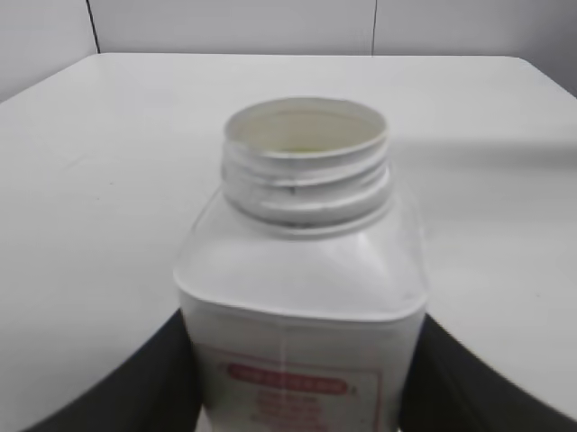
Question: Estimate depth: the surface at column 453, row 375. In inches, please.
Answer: about 3.2 inches

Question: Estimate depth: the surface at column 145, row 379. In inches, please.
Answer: about 3.2 inches

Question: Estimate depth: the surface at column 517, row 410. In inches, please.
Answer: about 2.7 inches

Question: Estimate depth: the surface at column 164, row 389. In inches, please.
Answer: about 3.1 inches

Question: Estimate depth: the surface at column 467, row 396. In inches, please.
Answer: about 2.9 inches

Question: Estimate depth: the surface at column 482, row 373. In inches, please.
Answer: about 3.2 inches

